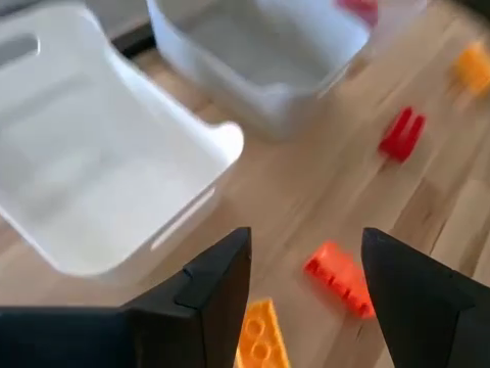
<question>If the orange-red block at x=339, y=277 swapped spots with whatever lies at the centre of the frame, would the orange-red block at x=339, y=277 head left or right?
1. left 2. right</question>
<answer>1</answer>
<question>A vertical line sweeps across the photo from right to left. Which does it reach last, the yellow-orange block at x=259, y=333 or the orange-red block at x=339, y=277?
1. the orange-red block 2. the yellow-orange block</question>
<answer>2</answer>
